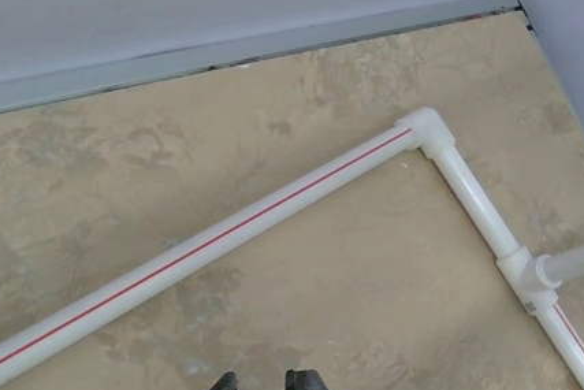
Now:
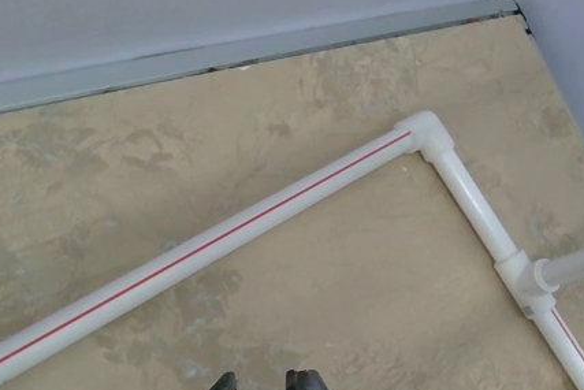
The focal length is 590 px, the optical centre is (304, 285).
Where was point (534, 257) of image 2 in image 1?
[536, 254]
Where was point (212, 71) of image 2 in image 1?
[212, 70]
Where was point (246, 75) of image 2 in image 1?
[247, 73]
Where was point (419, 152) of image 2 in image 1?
[420, 149]
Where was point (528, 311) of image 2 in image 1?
[530, 307]
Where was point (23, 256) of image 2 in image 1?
[25, 255]
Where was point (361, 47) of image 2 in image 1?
[362, 44]
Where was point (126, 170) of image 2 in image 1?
[127, 168]
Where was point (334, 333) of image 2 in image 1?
[335, 330]
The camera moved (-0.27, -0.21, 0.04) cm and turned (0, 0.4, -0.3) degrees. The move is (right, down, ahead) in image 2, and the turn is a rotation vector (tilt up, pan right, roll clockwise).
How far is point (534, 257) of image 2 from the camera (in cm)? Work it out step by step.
Match in image 1: (536, 254)
Lens distortion: small
Without the rotation = (536, 254) rotated by (0, -0.4, 0.3) degrees = (531, 255)
Parallax in x = 531 - 534 = -3 px, too small to triangulate
Estimated depth: about 63.7 cm
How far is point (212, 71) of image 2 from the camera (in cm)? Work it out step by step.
Match in image 1: (212, 70)
Lens distortion: small
Without the rotation = (212, 70) rotated by (0, -0.4, 0.3) degrees = (209, 69)
Parallax in x = 209 - 212 = -3 px, too small to triangulate
Estimated depth: about 53.3 cm
